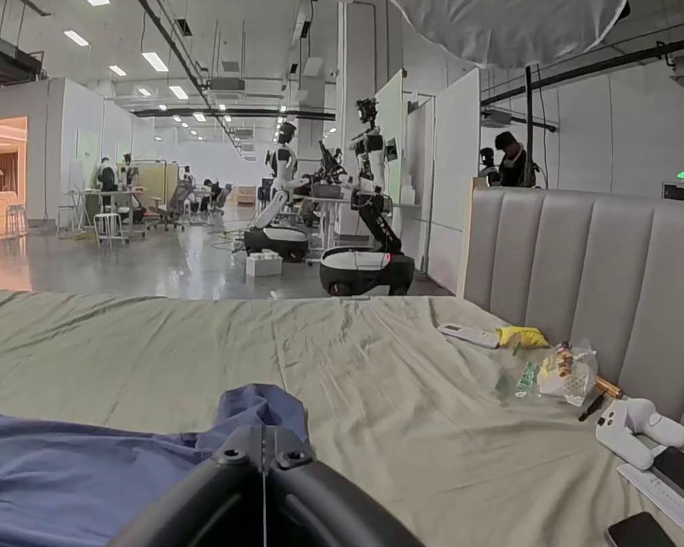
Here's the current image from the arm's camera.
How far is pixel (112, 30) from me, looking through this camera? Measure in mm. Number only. 5418
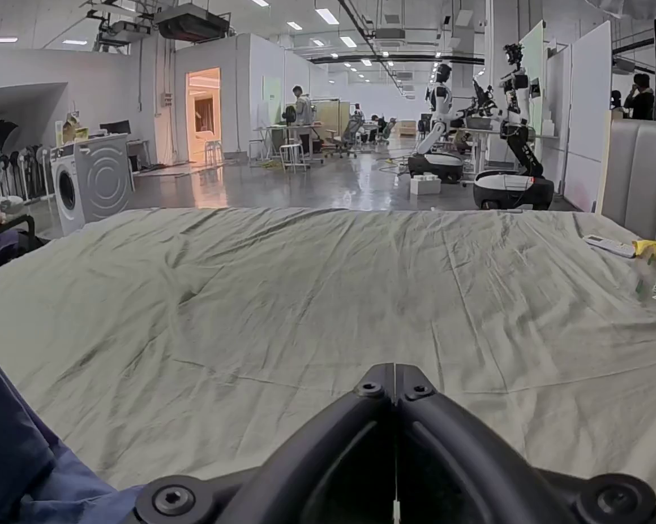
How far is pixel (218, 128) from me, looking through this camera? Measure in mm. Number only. 7042
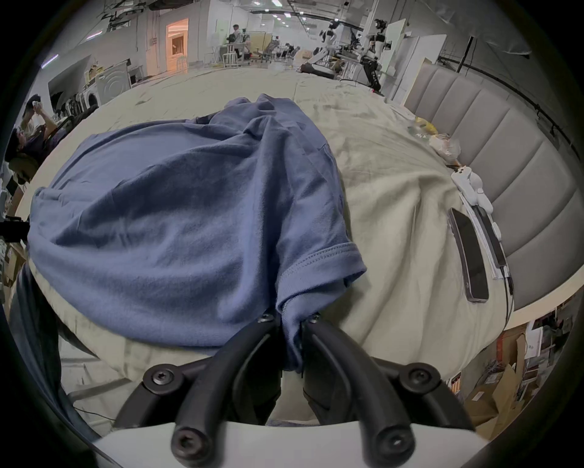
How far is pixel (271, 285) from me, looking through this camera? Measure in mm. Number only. 117
